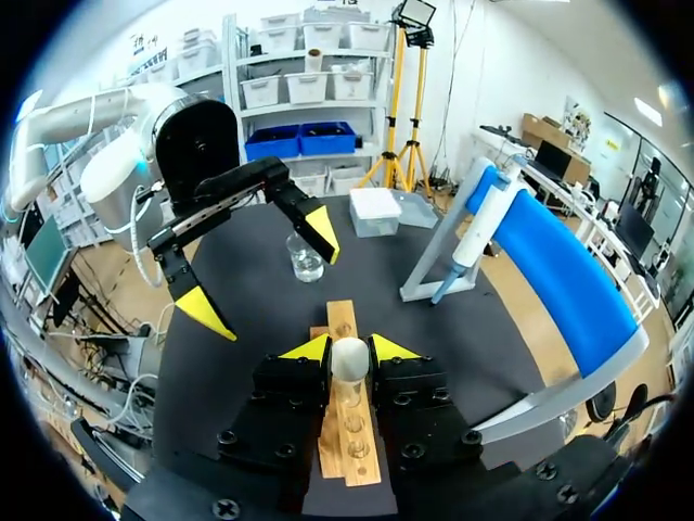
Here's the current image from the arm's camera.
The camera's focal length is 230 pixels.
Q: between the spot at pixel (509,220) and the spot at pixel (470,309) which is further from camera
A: Looks like the spot at pixel (470,309).
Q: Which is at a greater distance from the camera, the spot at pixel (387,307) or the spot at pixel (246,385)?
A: The spot at pixel (387,307), it's more distant.
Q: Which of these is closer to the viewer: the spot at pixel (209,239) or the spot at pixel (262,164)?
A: Should be the spot at pixel (262,164).
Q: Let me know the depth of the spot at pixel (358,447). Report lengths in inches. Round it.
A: About 7 inches.
